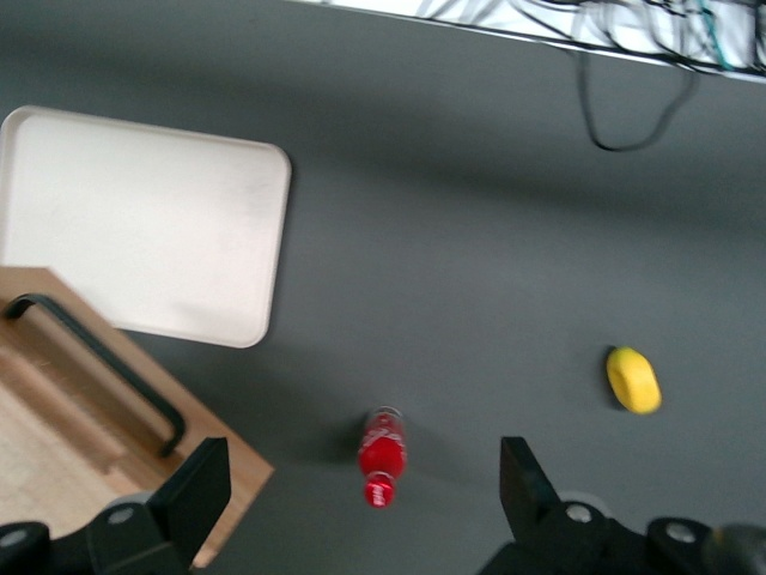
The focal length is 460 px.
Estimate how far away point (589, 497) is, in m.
0.63
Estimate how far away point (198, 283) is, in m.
0.62
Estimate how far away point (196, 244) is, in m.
0.61
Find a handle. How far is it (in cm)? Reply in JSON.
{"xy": [14, 310], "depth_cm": 35.8}
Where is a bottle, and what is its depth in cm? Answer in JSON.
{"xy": [381, 452], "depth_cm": 49.6}
